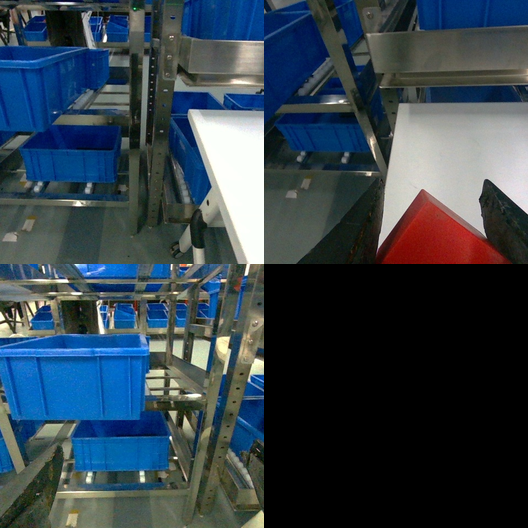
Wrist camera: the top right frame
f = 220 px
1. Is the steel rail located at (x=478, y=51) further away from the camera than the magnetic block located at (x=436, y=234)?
yes
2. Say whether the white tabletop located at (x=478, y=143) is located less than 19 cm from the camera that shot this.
no
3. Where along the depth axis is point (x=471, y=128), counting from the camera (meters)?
0.43 m
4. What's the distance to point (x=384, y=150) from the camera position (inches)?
33 in
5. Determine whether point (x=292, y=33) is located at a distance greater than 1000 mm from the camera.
no
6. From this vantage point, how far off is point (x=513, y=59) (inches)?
13 in
